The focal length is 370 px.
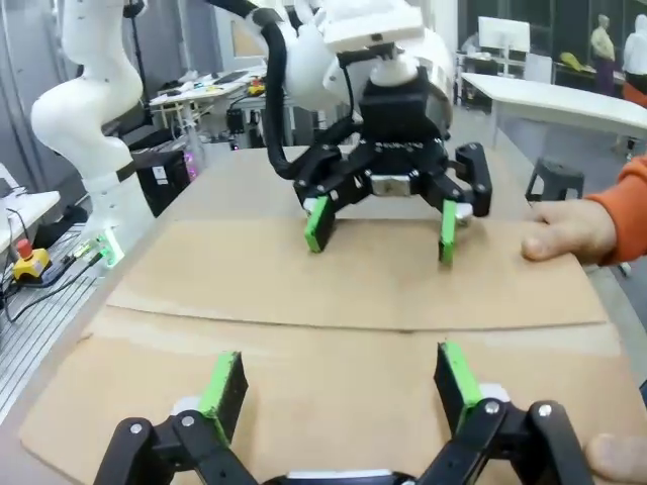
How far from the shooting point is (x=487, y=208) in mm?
240

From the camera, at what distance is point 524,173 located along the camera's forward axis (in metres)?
2.323

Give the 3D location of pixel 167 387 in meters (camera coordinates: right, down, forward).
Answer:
(-0.085, 0.073, 0.176)

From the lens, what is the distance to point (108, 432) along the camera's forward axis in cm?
15.4

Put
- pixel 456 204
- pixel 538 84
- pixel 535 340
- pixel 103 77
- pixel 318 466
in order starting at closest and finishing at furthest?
pixel 318 466
pixel 535 340
pixel 456 204
pixel 103 77
pixel 538 84

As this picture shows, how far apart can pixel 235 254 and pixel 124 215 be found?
49.2 cm

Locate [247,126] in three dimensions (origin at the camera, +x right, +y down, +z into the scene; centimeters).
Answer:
(-45.7, -74.4, 203.4)

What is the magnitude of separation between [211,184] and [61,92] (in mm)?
331

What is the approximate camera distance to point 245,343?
200mm

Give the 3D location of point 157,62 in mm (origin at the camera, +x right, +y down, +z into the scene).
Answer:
(-1900, -2166, 3444)

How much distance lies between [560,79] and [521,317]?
570.1 centimetres

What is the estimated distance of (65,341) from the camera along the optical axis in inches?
13.54

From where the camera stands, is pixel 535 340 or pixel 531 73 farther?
pixel 531 73

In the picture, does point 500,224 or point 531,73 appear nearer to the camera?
point 500,224

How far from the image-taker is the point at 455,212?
22.9 cm

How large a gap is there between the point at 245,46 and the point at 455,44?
3.201 m

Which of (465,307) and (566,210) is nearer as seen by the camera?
(465,307)

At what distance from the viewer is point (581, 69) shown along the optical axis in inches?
151.41

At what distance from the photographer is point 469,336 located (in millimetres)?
184

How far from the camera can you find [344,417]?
155 millimetres

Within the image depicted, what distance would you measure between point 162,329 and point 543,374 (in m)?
0.219

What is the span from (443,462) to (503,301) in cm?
15.0

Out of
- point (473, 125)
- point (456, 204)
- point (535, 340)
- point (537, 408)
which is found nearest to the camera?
point (537, 408)
